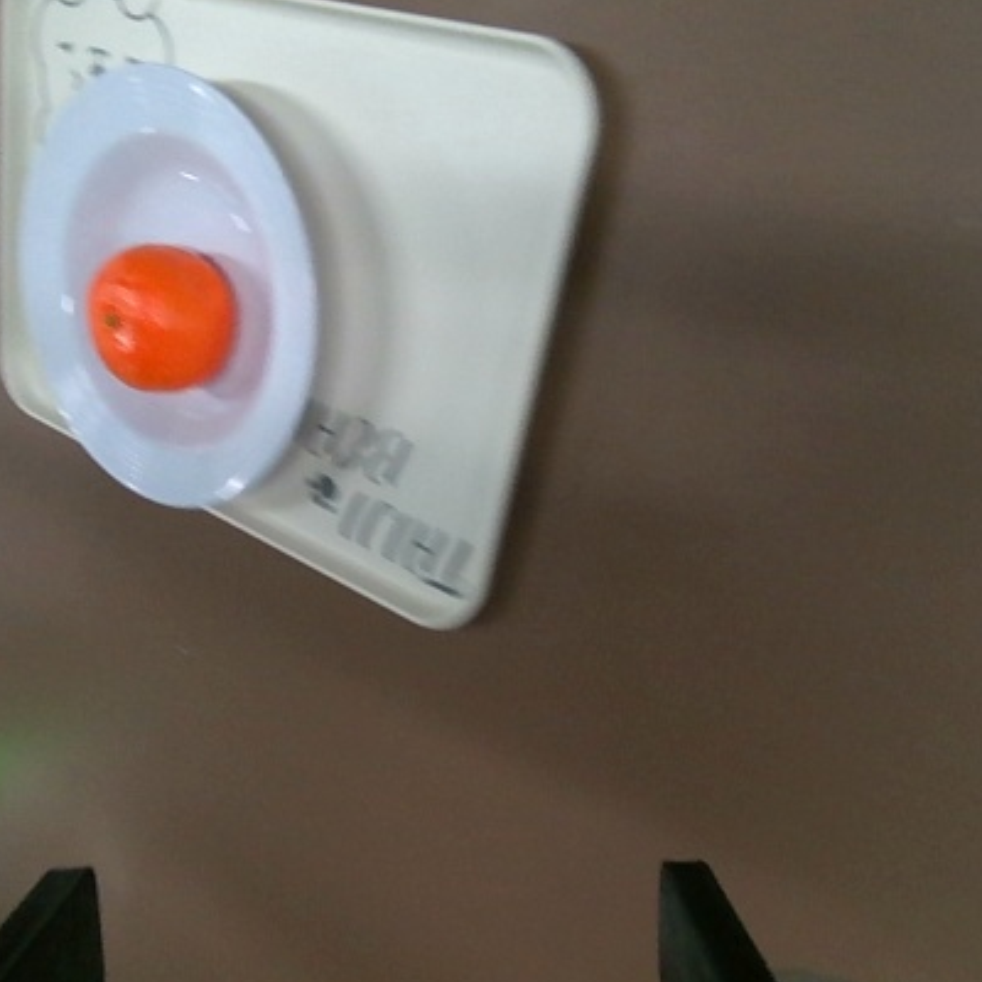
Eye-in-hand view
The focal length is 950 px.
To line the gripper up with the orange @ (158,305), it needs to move 127mm to the left.
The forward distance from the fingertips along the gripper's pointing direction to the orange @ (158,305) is 320mm.
